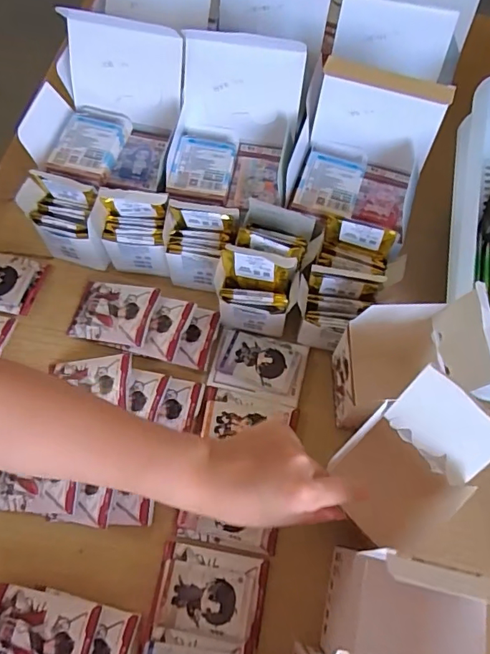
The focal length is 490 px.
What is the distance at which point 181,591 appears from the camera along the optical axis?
18.37 inches

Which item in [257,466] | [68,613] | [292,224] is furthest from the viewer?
[292,224]

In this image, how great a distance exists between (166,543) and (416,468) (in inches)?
9.95

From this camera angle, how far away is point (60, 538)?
1.642 ft

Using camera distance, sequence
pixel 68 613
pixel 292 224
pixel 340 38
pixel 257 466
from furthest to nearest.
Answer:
pixel 340 38 > pixel 292 224 > pixel 68 613 > pixel 257 466

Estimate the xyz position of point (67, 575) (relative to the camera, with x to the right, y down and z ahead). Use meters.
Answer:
(-0.172, 0.240, 0.488)

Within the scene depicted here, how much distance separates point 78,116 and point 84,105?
25 mm

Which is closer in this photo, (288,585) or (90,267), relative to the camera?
(288,585)

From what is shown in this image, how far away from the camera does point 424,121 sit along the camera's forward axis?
0.507 metres

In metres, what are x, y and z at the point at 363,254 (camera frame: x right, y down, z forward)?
(0.130, -0.081, 0.536)

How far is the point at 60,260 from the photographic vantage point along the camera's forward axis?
2.058 ft

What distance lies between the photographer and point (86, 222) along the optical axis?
54.6 cm

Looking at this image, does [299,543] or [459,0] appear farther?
[459,0]

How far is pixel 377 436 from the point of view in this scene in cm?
48.0

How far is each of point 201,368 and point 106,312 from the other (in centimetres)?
13.0

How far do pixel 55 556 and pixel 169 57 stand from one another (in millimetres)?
548

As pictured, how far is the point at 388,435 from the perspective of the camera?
1.563ft

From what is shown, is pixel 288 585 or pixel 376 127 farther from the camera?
pixel 376 127

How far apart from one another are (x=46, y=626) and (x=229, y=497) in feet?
0.786

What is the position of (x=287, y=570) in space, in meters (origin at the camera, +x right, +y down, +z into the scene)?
(0.042, 0.236, 0.486)

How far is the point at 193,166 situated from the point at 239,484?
35.9cm

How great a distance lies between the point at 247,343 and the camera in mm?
567

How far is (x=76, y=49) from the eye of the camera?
1.842 feet
